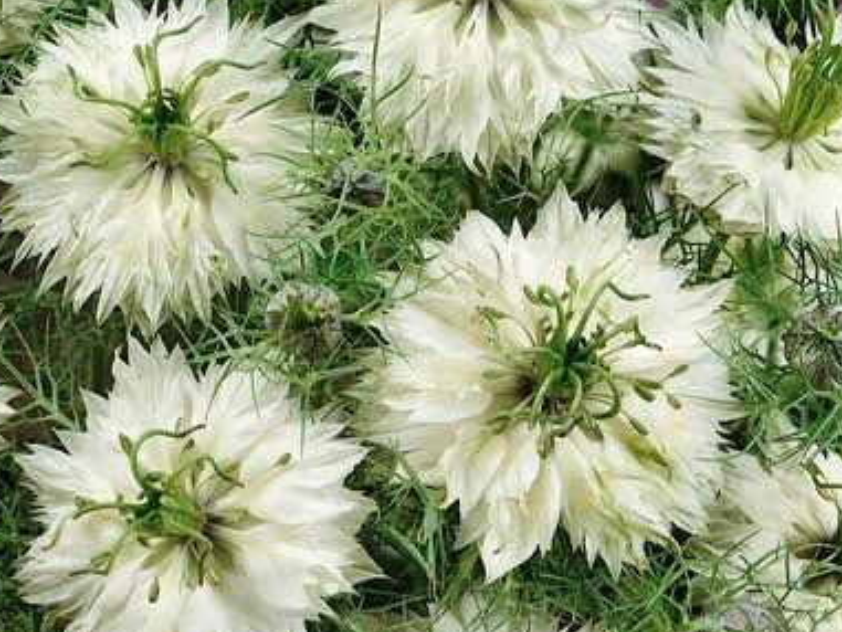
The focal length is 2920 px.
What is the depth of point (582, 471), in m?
0.334
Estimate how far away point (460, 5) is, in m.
0.351
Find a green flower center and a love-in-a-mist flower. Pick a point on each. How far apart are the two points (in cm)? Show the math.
Green flower center: at (573, 365), depth ≈ 33.1 cm
Love-in-a-mist flower: at (558, 385), depth ≈ 33.3 cm
Offset in the image plane ≈ 0.3 cm
Depth offset = 33.3 - 33.1 = 0.2 cm
Straight-line distance = √(offset in the image plane² + depth offset²) = √(0.3² + 0.2²) = 0.4 cm
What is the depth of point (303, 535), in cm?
33.3
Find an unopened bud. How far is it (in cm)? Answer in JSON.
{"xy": [834, 345], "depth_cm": 34.4}
